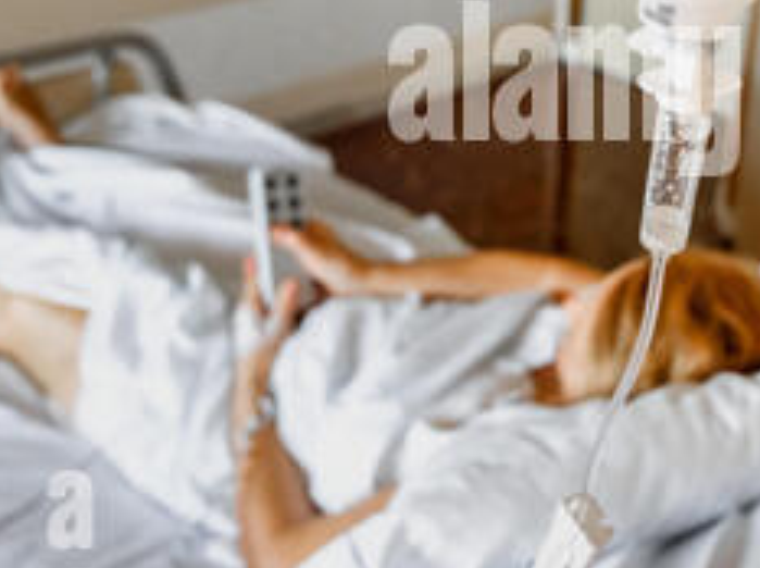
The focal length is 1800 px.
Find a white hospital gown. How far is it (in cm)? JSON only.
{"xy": [318, 386], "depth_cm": 191.0}
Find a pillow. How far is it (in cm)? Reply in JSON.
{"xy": [693, 422], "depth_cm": 161.4}
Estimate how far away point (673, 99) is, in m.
1.005
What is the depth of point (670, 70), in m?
0.996
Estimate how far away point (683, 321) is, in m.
1.814
